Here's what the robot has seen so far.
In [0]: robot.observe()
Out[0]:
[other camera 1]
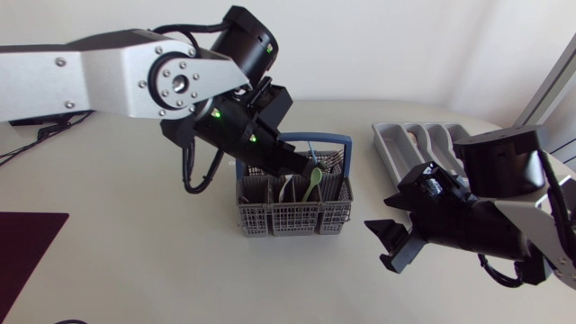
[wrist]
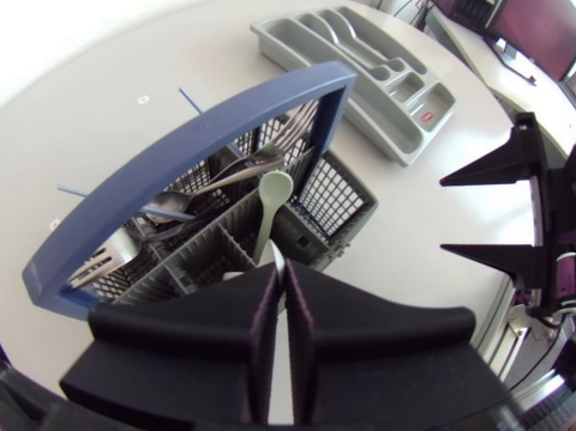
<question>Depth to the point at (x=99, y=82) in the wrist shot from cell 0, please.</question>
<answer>14.1 in</answer>
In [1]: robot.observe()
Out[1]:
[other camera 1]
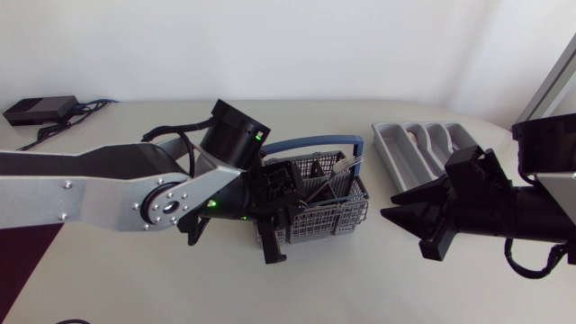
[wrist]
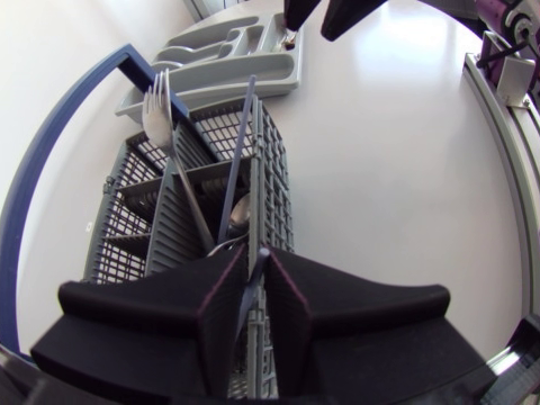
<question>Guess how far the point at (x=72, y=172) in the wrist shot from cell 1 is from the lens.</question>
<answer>19.0 in</answer>
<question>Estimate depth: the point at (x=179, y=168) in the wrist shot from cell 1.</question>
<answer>7.2 in</answer>
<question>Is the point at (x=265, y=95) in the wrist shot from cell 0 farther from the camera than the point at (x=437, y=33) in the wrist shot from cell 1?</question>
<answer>no</answer>
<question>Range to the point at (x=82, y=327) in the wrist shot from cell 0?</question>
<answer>9.1 in</answer>
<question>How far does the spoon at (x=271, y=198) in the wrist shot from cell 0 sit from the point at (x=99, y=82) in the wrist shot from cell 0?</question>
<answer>16.7 in</answer>
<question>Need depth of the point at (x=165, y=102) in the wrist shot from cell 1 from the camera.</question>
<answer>6.1 in</answer>
